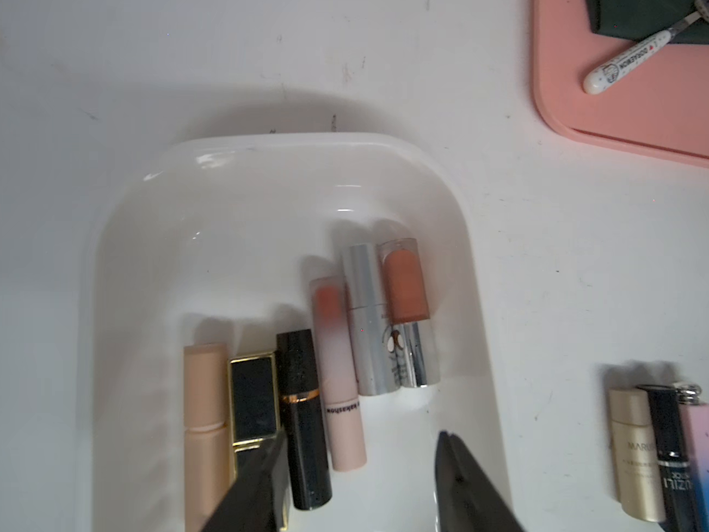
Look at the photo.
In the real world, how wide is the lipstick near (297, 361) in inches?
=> 0.8 inches
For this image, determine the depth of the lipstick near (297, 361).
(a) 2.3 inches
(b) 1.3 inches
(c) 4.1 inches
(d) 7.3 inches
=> (d) 7.3 inches
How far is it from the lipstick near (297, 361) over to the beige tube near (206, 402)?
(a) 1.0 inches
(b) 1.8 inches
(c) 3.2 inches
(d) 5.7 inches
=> (b) 1.8 inches
